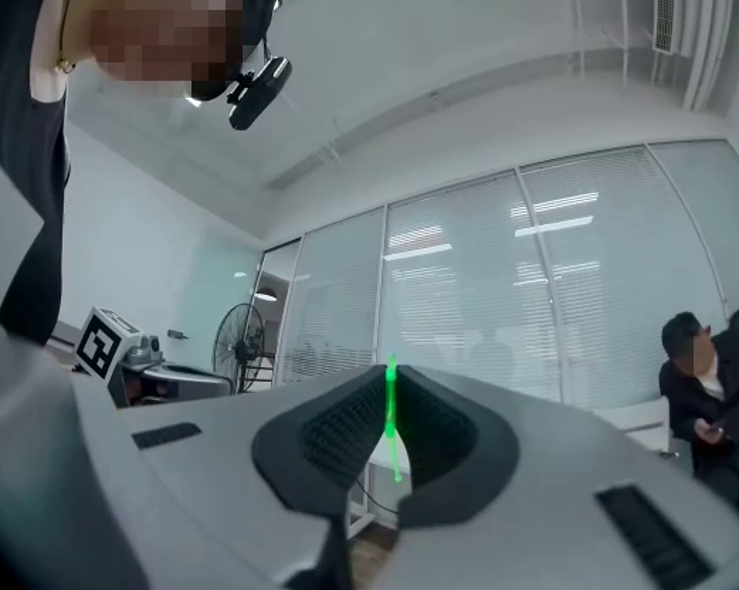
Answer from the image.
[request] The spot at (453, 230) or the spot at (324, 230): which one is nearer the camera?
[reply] The spot at (453, 230)
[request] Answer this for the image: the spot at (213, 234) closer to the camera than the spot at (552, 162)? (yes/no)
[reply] No
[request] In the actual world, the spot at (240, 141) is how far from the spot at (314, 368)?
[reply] 9.6 ft
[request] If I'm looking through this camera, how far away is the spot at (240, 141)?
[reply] 7.2 ft
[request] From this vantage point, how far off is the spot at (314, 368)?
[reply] 5.5 ft
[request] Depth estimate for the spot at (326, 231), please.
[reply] 6.7 ft
